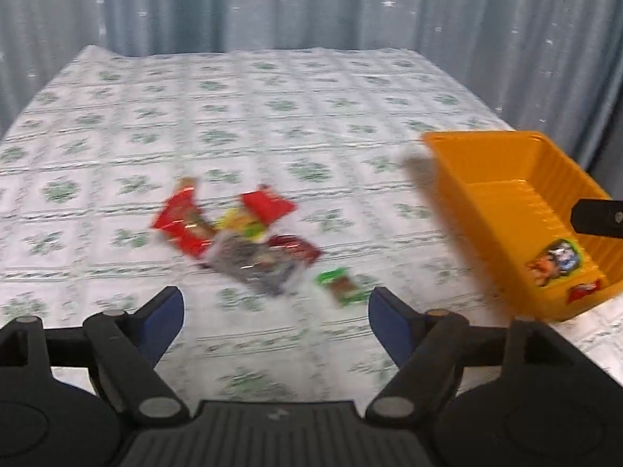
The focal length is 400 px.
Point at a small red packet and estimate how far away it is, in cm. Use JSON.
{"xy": [267, 204], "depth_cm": 40.2}
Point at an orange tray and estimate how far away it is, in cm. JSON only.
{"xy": [511, 188], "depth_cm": 47.8}
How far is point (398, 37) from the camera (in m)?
0.885
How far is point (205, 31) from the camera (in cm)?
86.6
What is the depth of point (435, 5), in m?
0.908
